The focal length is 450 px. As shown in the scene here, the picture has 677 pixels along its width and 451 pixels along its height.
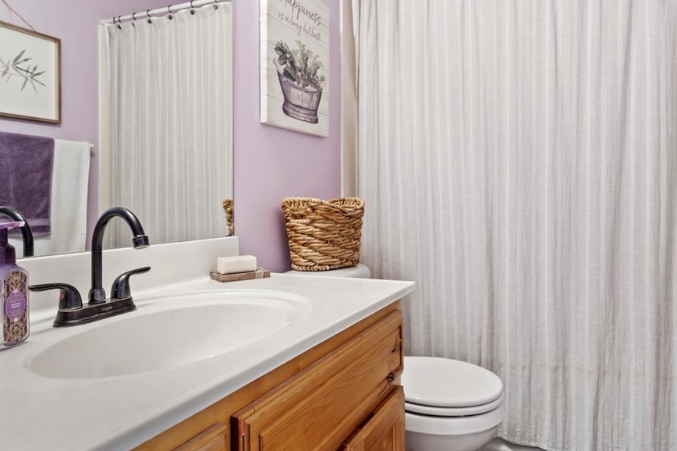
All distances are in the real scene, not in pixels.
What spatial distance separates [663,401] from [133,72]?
199 centimetres

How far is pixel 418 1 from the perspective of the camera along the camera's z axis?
1.86 meters

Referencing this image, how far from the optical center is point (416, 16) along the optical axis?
1.87 m

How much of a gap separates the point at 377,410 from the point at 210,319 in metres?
0.42

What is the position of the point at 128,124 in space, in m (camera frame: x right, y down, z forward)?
(-0.48, -0.24, 1.07)

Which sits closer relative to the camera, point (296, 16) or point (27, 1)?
point (27, 1)

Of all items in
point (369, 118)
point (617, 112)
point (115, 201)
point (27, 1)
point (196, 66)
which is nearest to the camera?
point (27, 1)

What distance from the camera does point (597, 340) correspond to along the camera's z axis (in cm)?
163

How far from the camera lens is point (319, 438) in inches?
31.0

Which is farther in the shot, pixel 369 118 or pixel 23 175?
pixel 369 118

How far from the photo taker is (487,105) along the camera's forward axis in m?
1.76

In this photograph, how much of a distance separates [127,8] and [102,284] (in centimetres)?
63

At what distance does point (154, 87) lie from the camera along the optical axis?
1.13 m

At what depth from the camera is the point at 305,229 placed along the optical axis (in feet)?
5.06

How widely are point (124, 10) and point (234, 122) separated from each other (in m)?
0.43

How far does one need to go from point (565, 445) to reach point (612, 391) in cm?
29

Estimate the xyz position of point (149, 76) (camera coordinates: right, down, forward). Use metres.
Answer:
(-0.46, -0.37, 1.12)

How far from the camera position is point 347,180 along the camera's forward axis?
2.07m

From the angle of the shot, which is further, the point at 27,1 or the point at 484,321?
the point at 484,321

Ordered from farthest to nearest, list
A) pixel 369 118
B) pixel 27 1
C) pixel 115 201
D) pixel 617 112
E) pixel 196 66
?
1. pixel 369 118
2. pixel 617 112
3. pixel 196 66
4. pixel 115 201
5. pixel 27 1

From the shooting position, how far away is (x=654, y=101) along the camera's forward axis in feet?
4.91

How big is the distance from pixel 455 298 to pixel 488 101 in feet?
2.71

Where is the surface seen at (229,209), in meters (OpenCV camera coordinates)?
(-0.33, -0.05, 1.39)
